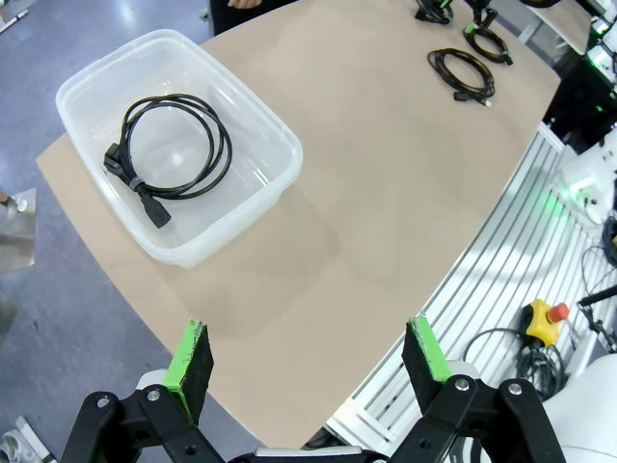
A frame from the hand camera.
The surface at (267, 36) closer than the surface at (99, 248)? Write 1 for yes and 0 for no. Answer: 0
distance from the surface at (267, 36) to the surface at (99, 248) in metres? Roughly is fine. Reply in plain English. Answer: Approximately 0.50 meters.
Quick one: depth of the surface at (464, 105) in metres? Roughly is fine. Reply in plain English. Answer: Depth: 0.63 meters.
